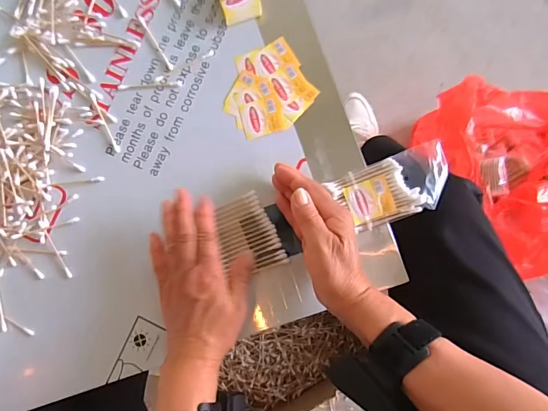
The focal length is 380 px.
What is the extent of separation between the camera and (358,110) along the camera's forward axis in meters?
0.850

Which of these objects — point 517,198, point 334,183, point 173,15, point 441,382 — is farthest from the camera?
point 517,198

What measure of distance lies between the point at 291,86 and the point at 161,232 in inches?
8.32

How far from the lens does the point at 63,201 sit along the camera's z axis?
1.405 ft

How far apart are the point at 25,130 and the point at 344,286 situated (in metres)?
0.392

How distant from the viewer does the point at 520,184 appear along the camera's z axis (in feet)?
2.459

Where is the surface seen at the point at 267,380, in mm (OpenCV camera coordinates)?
(-14, 364, 753)

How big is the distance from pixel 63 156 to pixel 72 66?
0.351ft

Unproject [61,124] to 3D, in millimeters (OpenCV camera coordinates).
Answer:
(-241, -89, 436)

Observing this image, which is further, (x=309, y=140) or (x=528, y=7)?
(x=528, y=7)

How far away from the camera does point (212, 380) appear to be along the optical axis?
1.056ft

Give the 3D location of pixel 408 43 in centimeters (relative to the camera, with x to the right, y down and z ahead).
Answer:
(29.5, -35.1, 91.7)

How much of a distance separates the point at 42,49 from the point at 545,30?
1.001 meters

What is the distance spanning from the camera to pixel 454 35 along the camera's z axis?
928mm

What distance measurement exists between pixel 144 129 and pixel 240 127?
11.0 centimetres

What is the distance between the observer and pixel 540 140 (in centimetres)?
80.4

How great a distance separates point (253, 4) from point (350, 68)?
512mm

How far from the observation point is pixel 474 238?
384mm

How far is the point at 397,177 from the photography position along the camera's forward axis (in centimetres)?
39.9

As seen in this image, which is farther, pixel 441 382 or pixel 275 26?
pixel 275 26

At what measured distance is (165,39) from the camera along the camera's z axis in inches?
17.88

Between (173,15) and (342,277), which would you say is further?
(173,15)

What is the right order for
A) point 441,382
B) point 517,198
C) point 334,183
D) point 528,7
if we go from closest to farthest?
point 441,382, point 334,183, point 517,198, point 528,7
